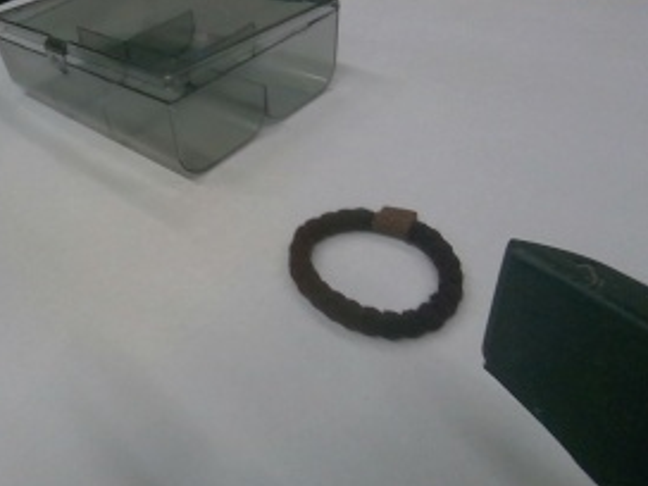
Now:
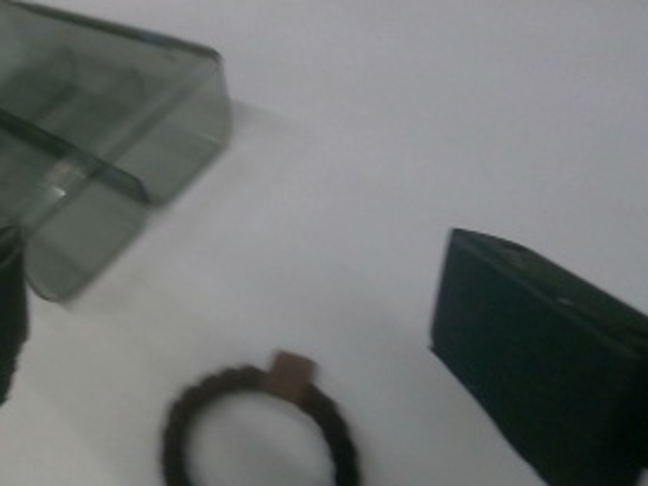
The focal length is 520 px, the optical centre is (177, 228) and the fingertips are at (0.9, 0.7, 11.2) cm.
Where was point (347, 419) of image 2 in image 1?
[450, 242]
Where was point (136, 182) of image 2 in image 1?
[262, 88]
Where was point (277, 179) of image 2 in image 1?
[375, 109]
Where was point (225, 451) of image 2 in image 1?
[341, 266]
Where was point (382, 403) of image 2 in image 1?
[477, 238]
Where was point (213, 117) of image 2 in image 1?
[325, 52]
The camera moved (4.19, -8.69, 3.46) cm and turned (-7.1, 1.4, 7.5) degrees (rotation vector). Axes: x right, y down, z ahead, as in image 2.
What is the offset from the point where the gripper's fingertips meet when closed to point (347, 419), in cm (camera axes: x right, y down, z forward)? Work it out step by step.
Match in image 1: (450, 242)
Lens distortion: small
With the camera's turn undone = (450, 242) rotated by (7.1, -1.4, -7.5) degrees = (432, 143)
Parallax in y = 143 − 419 = -276 px
Pixels from centre = 143 − 228 = -85 px
Depth = (focal length × move down − pixels from centre × move ahead) / parallax = (520 × (-8.69) − (-85) × 3.46) / (-276) = (-4518.8 − (-294.1)) / (-276) = -4224.7 / (-276) = 15.3 cm
Right of the camera = (x − centre x) × depth / focal length = (347 − 177) × 15.3 / 520 = 5.0 cm
Down from the camera = (y − centre y) × depth / focal length = (419 − 228) × 15.3 / 520 = 5.6 cm
From the fingertips = (right, down, depth) − fingertips = (5.0, 5.6, 15.3) − (0.9, 0.7, 11.2) = (4.1, 4.9, 4.1) cm
Would closing now pinch that exact spot? no
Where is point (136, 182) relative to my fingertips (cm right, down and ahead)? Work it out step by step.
Match in image 1: (262, 88)
Lens distortion: small
With the camera's turn undone = (262, 88) rotated by (7.1, -1.4, -7.5) degrees = (228, 7)
Parallax in y = 7 − 182 = -175 px
Pixels from centre = 7 − 228 = -221 px
Depth = (focal length × move down − pixels from centre × move ahead) / parallax = (520 × (-8.69) − (-221) × 3.46) / (-175) = (-4518.8 − (-764.66)) / (-175) = -3754.14 / (-175) = 21.5 cm
Right of the camera = (x − centre x) × depth / focal length = (136 − 177) × 21.5 / 520 = -1.7 cm
Down from the camera = (y − centre y) × depth / focal length = (182 − 228) × 21.5 / 520 = -1.9 cm
From the fingertips = (right, down, depth) − fingertips = (-1.7, -1.9, 21.5) − (0.9, 0.7, 11.2) = (-2.6, -2.6, 10.3) cm
Would closing now pinch that exact spot? no
